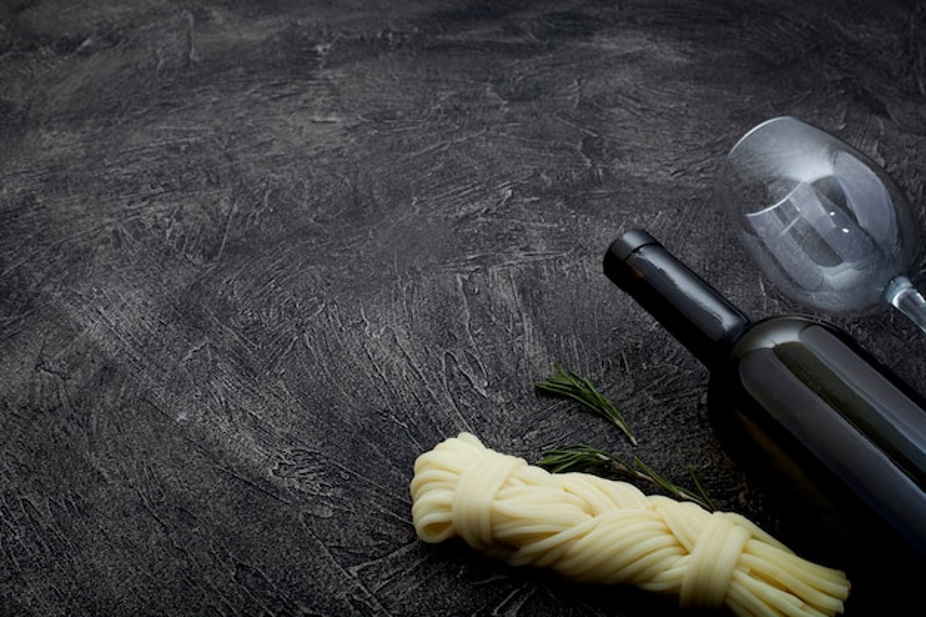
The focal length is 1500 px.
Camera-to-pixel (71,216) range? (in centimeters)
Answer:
95.6
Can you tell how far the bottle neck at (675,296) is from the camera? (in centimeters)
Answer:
77.5
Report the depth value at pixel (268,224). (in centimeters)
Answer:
95.1
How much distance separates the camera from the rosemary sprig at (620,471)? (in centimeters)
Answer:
81.0
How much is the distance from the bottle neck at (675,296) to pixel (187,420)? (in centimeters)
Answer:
28.2
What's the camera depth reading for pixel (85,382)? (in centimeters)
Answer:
86.1
